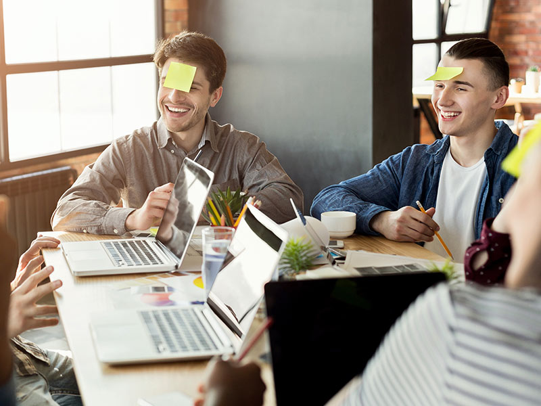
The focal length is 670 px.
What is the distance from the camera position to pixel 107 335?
1311 millimetres

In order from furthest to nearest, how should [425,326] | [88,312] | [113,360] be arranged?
[88,312] → [113,360] → [425,326]

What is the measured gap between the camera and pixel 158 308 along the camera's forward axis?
57.2 inches

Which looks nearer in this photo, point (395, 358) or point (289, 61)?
point (395, 358)

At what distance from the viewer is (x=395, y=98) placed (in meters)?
3.94

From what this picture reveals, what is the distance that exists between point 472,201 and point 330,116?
6.11 ft

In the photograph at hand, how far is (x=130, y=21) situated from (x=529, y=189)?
3.96 metres

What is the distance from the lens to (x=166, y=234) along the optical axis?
200 cm

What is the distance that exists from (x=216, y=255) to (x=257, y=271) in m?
0.24

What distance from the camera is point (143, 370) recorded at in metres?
1.17

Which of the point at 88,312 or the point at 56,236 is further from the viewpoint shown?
the point at 56,236

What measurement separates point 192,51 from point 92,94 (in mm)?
1797

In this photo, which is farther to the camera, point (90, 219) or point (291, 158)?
point (291, 158)

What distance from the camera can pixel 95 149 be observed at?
13.4 ft

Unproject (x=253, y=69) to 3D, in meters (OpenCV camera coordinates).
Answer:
(-0.11, -0.87, 4.35)

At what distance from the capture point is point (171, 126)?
8.12 feet

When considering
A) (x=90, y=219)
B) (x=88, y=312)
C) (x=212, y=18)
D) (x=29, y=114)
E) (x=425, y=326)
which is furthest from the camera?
(x=212, y=18)

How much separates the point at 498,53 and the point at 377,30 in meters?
1.51

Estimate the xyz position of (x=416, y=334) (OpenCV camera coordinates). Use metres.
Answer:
(0.15, 0.13, 0.67)

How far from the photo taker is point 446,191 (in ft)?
7.55

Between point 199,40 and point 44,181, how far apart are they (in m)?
1.55

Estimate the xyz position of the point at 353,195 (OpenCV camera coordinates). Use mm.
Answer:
(286, -27, 2297)

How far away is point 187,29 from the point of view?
4.58m
